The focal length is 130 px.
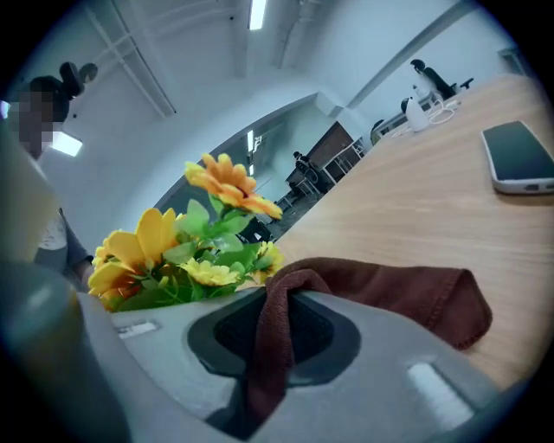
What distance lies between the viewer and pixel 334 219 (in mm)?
290

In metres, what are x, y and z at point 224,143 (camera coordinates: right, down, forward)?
(-0.909, -1.322, 1.870)

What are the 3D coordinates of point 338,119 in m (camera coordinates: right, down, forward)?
(1.422, -2.487, 2.500)

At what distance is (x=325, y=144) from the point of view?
3.45 metres

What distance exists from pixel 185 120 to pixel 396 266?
3011mm

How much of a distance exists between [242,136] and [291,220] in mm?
2959

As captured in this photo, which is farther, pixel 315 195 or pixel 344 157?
pixel 315 195

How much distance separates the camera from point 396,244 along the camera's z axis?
11.4 centimetres

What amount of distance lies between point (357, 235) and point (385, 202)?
8.2 cm

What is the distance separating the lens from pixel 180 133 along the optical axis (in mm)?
1668

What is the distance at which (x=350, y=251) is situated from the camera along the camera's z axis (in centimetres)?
16.9

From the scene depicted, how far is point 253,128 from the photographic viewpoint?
206.0cm

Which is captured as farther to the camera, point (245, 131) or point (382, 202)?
point (245, 131)

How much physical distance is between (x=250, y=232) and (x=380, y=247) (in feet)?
8.88

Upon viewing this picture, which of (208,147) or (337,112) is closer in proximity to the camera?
(208,147)

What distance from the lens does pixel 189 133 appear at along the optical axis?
170.3cm

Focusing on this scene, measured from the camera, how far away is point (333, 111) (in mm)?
2288

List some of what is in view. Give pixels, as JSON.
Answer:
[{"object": "brown cloth", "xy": [390, 291]}]
